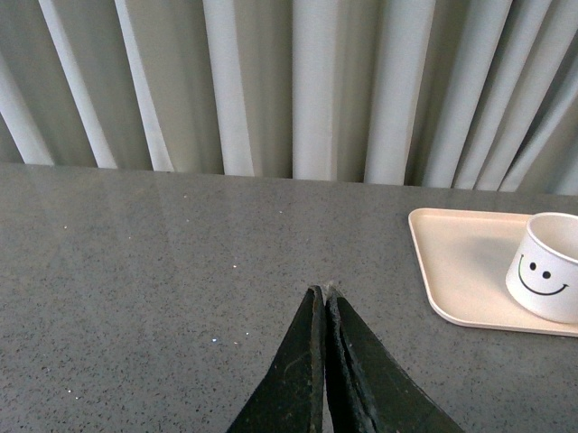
Out of the surface at 358,142 and the surface at 426,230, closest to the camera is the surface at 426,230.
The z-distance from the camera to the surface at 533,241 is 14.3 inches.
From the look of it, the surface at 107,326 is 14.6 inches from the camera.
Relative to the camera, the surface at 154,373 sits at a depth of 12.8 inches.
In the real scene, the surface at 142,318 and the surface at 358,142 are separated by 17.5 inches, point to point.
In camera coordinates, the surface at 142,318 has a depth of 15.0 inches.
